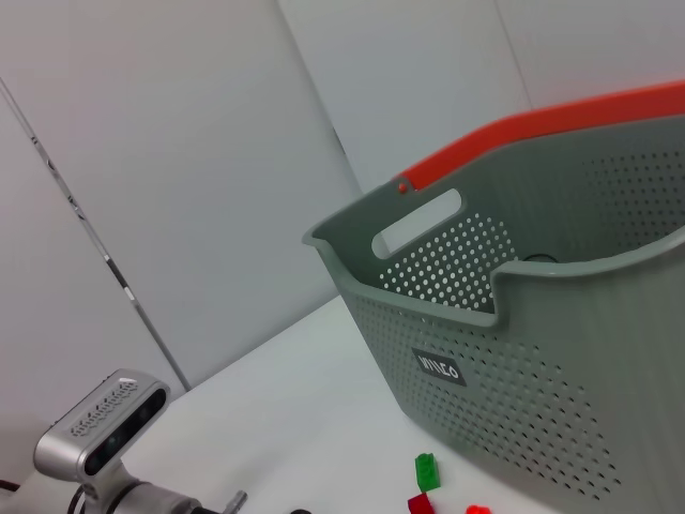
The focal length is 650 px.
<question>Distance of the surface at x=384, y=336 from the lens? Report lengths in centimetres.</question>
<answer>52 cm</answer>
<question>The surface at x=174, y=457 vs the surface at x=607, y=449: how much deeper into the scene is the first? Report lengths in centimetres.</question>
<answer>41 cm</answer>
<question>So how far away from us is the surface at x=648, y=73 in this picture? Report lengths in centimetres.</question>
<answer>52 cm</answer>
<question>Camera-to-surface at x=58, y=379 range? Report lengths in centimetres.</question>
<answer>87 cm</answer>
